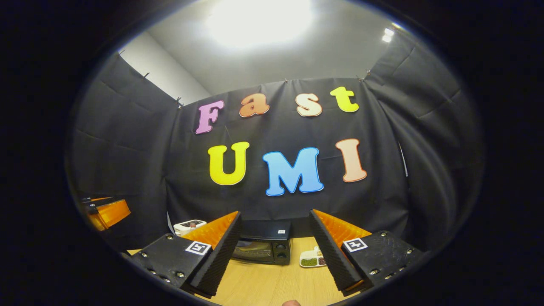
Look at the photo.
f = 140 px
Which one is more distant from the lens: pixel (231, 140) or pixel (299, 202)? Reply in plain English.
Pixel (231, 140) is deeper.
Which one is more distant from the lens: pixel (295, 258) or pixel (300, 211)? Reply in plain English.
Pixel (300, 211) is deeper.
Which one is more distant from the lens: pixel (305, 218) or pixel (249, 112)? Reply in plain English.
Pixel (249, 112) is deeper.
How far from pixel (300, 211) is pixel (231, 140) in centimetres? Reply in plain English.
Around 72.1 cm, point to point.
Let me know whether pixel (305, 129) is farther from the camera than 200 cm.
nope
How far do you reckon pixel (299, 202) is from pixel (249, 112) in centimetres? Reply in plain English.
My estimate is 80.9 cm.
